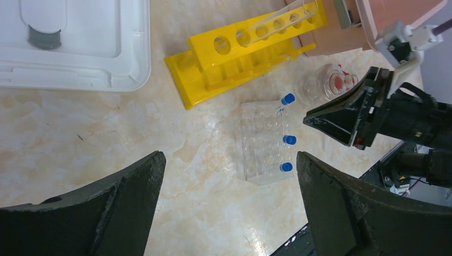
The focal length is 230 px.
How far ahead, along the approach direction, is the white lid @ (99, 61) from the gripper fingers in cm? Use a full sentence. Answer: The axial distance from the jaws to the white lid @ (99, 61) is 15.4 cm.
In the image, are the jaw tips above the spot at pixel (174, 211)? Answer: Yes.
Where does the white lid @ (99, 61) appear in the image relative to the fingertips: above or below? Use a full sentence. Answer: The white lid @ (99, 61) appears above the fingertips in the image.
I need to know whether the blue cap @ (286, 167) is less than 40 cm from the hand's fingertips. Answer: Yes
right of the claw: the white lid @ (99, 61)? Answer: No
